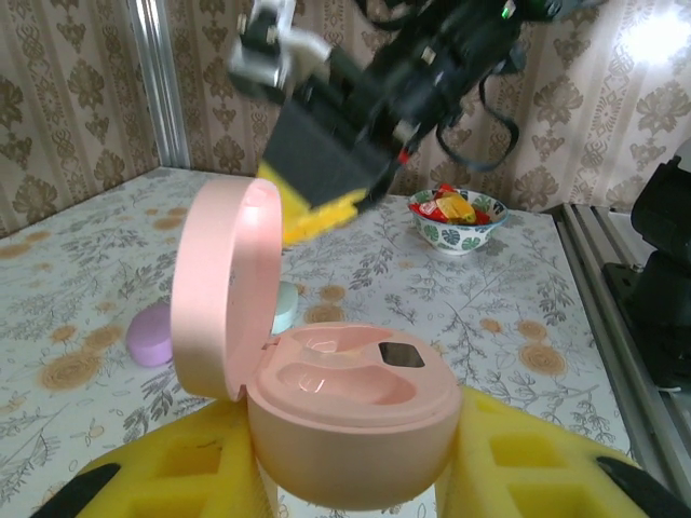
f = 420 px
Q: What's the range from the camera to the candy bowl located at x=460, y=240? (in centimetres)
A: 49.3 centimetres
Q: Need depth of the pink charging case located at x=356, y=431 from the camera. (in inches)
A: 2.4 inches
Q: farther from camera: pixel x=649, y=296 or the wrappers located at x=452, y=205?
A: the wrappers located at x=452, y=205
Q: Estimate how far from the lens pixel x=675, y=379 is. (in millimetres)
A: 342 millimetres
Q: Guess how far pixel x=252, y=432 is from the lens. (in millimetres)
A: 70 millimetres
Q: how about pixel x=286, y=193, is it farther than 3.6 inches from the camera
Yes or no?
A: yes
